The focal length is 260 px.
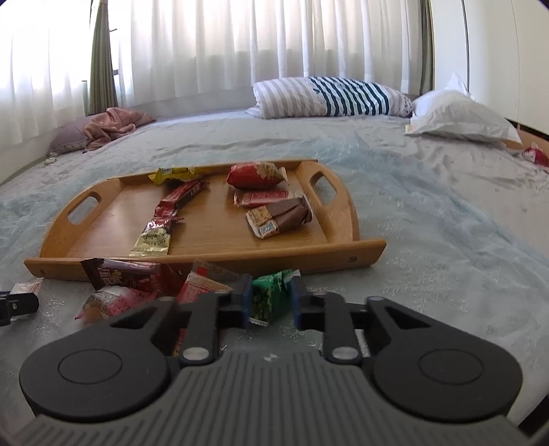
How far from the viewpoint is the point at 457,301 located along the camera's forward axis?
0.519ft

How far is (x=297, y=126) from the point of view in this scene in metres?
0.891

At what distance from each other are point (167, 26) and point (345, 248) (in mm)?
1809

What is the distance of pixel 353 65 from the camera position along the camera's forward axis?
4.709 ft

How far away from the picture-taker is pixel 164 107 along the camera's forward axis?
151.4 centimetres

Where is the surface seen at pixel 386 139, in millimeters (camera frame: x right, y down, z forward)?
(354, -247, 715)

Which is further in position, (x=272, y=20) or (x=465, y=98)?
(x=272, y=20)

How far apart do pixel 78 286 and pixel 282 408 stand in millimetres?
242

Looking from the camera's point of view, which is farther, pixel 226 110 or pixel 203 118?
pixel 226 110

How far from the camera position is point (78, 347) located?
0.157 ft

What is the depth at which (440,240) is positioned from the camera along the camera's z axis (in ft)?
0.755

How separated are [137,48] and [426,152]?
177.5 centimetres

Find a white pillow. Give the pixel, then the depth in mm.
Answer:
(460, 117), 705 mm

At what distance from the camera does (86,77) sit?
1129 mm

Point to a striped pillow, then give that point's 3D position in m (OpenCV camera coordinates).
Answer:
(326, 96), at (0.266, -0.607, 1.146)

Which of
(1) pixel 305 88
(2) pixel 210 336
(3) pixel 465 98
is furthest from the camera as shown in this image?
(1) pixel 305 88

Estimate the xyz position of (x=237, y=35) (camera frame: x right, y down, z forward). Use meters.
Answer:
(-0.220, -1.166, 1.314)

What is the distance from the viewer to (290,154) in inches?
19.49

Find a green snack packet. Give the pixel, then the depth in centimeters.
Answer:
(269, 295), 13.1 centimeters

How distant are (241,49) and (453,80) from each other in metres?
1.328
